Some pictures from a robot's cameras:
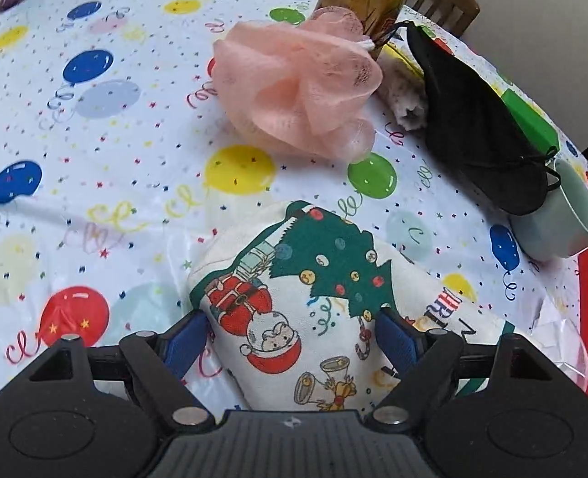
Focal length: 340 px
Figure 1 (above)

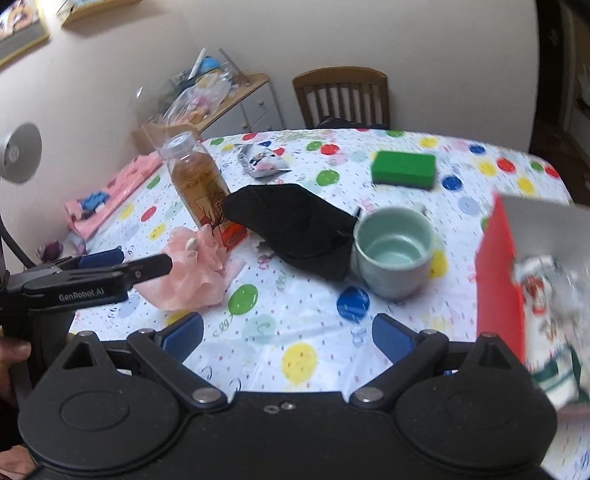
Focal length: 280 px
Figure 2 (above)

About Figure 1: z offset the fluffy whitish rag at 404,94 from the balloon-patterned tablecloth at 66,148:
3.1 inches
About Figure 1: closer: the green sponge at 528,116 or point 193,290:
point 193,290
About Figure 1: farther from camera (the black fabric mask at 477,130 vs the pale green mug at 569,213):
the black fabric mask
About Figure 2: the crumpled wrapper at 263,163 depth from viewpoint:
19.6 inches
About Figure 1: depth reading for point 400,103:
10.3 inches
